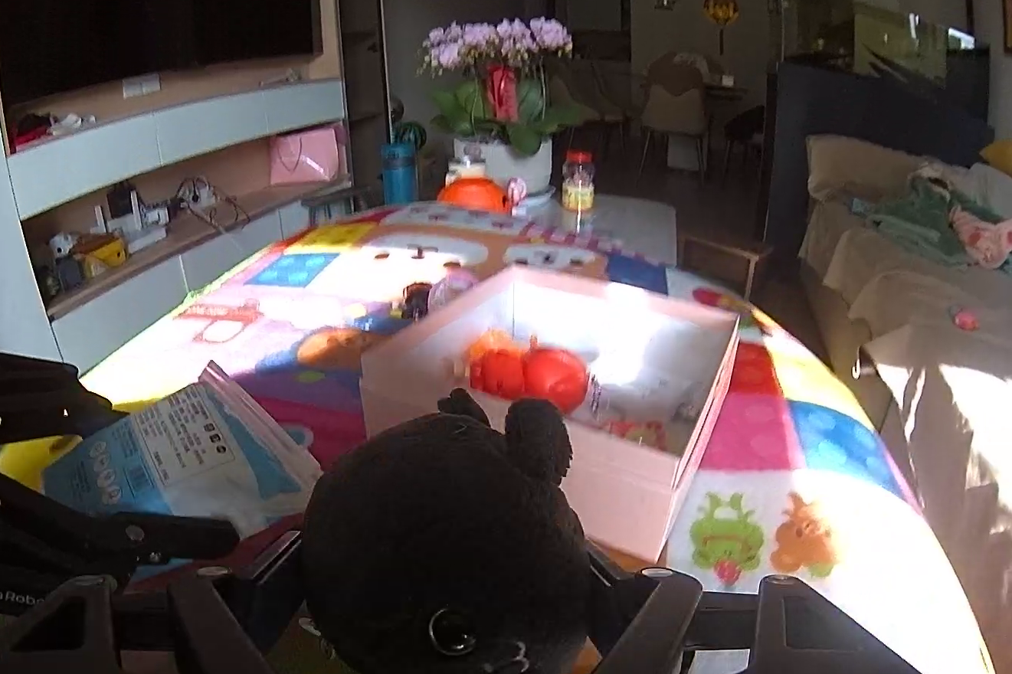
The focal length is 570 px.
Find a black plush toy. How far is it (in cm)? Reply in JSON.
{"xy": [444, 552], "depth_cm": 10.4}
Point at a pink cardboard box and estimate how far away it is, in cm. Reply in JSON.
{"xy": [656, 351], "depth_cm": 41.7}
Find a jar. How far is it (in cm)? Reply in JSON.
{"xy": [580, 171], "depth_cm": 127.5}
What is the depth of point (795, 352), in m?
0.459
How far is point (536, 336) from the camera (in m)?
0.471
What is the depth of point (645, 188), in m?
3.261
